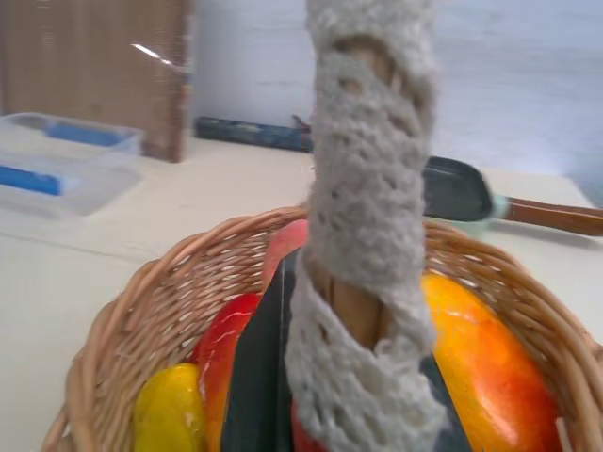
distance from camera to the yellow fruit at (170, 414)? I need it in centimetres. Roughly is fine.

around 14 centimetres

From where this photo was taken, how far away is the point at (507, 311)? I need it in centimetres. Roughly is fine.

around 18 centimetres

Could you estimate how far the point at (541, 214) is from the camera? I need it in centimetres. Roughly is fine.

around 40 centimetres

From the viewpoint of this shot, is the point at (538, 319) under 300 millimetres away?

yes

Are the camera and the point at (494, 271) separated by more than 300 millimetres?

no

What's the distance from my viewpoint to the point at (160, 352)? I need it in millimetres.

around 182 millimetres

